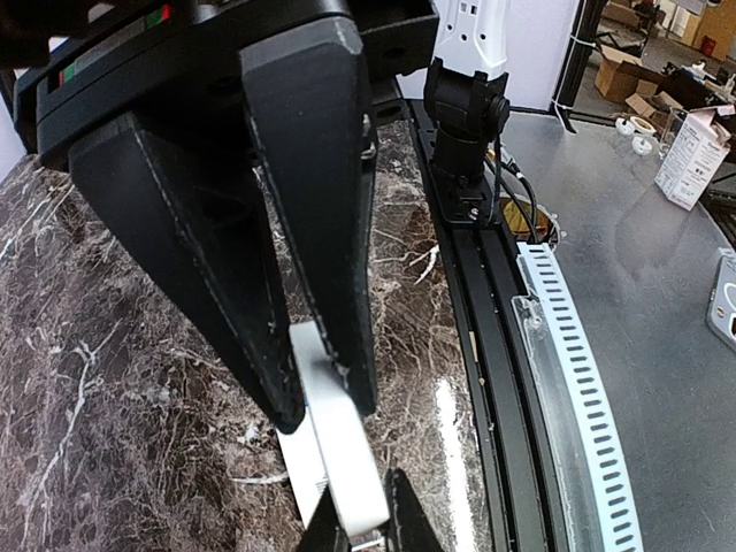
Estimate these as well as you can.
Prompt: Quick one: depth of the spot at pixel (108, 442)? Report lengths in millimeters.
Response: around 252 mm

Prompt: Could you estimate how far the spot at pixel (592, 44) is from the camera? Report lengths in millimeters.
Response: around 485 mm

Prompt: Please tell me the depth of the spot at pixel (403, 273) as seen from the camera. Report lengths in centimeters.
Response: around 37.0 cm

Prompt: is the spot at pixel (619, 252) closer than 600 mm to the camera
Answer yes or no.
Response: yes

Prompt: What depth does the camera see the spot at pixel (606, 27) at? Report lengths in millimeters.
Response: around 3001 mm

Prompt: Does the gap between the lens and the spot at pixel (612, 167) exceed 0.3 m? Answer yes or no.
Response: yes

